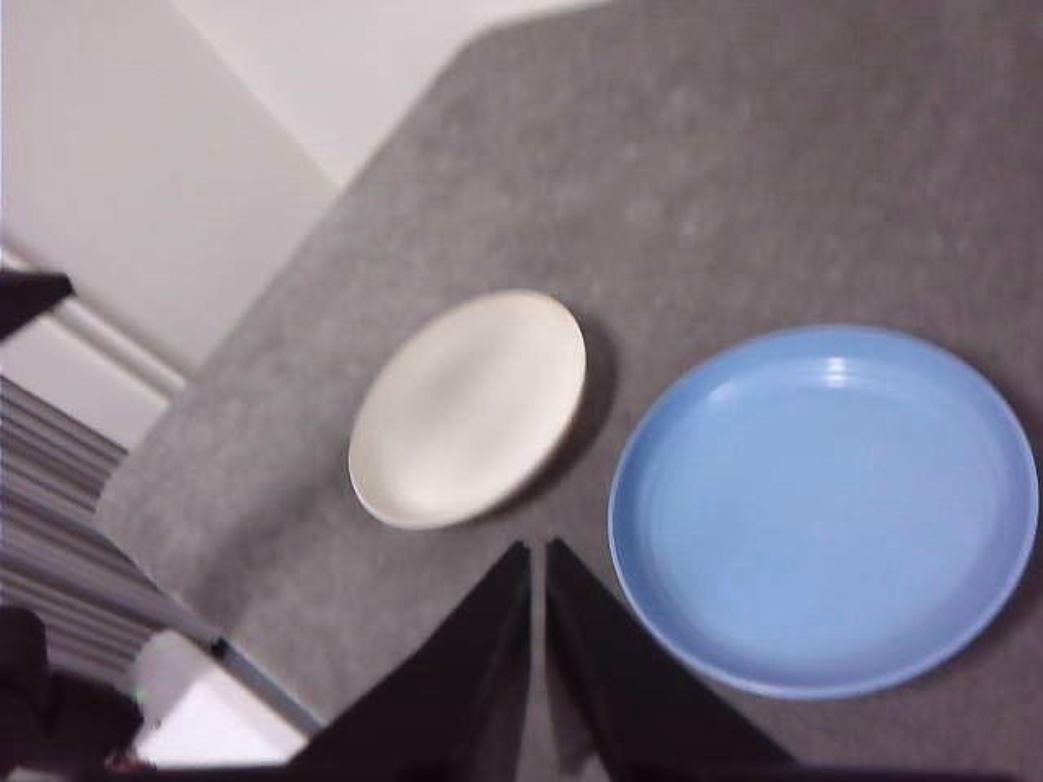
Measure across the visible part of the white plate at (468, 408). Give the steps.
True size ≈ 19.5 cm
Edge pixels: (368, 510), (568, 311)
Apparent size = √((568 − 368)² + (510 − 311)²) = 282 px
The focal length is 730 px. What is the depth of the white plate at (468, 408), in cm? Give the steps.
Distance = focal length × true size ÷ apparent size = 730 × 19.5 ÷ 282 = 50.5 cm
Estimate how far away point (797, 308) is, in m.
0.457
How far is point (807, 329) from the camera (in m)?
0.413
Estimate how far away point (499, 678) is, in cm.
8.6
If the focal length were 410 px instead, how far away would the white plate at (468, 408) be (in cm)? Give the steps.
Distance = focal length × true size ÷ apparent size = 410 × 19.5 ÷ 282 = 28.4 cm
